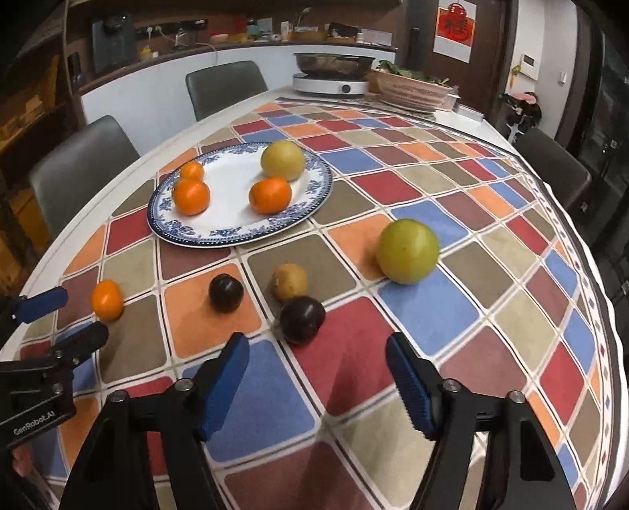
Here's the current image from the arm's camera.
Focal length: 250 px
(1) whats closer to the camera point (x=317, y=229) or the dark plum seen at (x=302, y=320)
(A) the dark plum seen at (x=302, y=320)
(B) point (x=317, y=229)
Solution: A
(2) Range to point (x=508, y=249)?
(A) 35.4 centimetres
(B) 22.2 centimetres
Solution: B
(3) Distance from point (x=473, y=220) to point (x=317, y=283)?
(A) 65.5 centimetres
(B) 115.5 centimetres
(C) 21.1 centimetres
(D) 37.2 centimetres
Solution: C
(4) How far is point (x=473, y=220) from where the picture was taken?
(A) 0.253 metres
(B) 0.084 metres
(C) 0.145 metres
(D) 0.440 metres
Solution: A
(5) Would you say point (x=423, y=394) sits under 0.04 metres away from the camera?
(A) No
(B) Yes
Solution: A
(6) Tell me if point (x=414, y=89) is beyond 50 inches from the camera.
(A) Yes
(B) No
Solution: B
